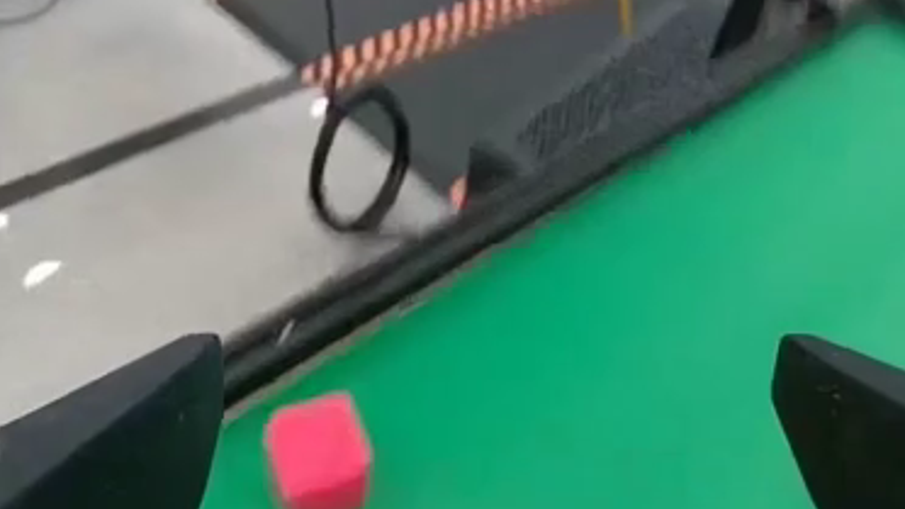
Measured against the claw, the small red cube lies left.
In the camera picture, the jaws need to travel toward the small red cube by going down.
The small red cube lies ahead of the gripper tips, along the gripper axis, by 0.139 m.
